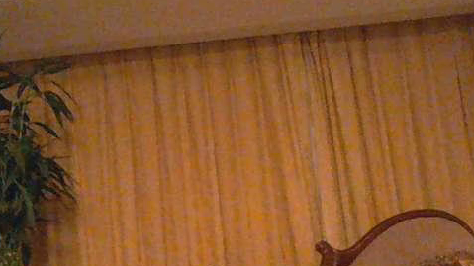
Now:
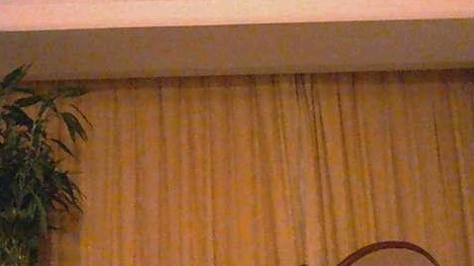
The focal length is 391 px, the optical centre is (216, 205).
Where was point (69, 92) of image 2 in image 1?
[49, 68]
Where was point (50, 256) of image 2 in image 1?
[48, 250]
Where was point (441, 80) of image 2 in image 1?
[462, 27]
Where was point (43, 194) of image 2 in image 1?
[30, 183]
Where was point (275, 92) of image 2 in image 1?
[278, 54]
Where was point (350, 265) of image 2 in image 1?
[375, 239]
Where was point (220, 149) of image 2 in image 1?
[222, 122]
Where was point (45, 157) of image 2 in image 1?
[28, 143]
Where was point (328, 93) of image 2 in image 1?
[336, 51]
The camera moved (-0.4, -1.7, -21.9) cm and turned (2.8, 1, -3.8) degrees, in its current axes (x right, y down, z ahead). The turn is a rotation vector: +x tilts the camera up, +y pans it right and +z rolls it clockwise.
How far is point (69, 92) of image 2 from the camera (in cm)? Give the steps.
Same point in image 1: (49, 68)
Lens distortion: small
Without the rotation = (49, 68) rotated by (-2.8, -1, 3.8) degrees = (52, 77)
Parallax in x = 52 - 69 = -17 px
Pixels from centre = 52 - 216 = -164 px
Depth = (focal length * move right - pixels from centre * move ahead) / parallax = (391 * (-0.4) - (-164) * (-21.9)) / (-17) = (-156.4 - 3591.6) / (-17) = -3748 / (-17) = 220.5 cm
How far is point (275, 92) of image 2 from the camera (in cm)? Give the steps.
Same point in image 1: (278, 54)
Lens distortion: small
Without the rotation = (278, 54) rotated by (-2.8, -1, 3.8) degrees = (279, 80)
Parallax in y = 80 - 92 = -12 px
Pixels from centre = 80 - 205 = -125 px
Depth = (focal length * move down - pixels from centre * move ahead) / parallax = (391 * (-1.7) - (-125) * (-21.9)) / (-12) = (-664.7 - 2737.5) / (-12) = -3402.2 / (-12) = 283.5 cm
